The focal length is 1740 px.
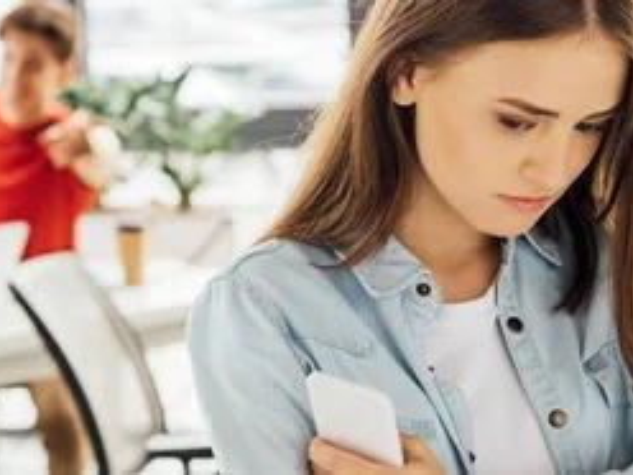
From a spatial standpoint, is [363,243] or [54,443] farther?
[54,443]

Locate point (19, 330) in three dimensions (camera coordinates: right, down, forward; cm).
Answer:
(-52, 16, 302)

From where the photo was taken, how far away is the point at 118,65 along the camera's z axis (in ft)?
18.1

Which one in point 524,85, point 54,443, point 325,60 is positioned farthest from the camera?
point 325,60

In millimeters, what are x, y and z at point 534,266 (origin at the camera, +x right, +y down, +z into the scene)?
(169, 23, 1370)

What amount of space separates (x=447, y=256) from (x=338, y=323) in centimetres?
12

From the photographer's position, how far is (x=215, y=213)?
15.4ft

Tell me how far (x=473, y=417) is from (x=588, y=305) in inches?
5.3

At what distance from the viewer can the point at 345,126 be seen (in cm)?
127

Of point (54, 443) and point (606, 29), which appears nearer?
point (606, 29)

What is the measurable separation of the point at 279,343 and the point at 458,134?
0.20 m

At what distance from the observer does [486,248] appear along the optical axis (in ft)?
4.49

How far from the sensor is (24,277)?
2.68 m

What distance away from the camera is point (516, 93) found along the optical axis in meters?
1.18

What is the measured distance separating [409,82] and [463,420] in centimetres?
26

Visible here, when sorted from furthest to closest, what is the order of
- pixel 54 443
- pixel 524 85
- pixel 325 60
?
pixel 325 60 > pixel 54 443 > pixel 524 85

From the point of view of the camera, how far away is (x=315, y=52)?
5418 millimetres

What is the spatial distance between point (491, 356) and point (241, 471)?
22 cm

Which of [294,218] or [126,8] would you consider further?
[126,8]

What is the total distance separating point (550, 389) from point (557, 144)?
23 centimetres

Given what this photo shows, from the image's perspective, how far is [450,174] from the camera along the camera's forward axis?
1.23 m

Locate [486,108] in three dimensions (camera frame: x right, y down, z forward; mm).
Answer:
(114, -87, 1190)

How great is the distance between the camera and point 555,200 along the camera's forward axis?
1.30 meters
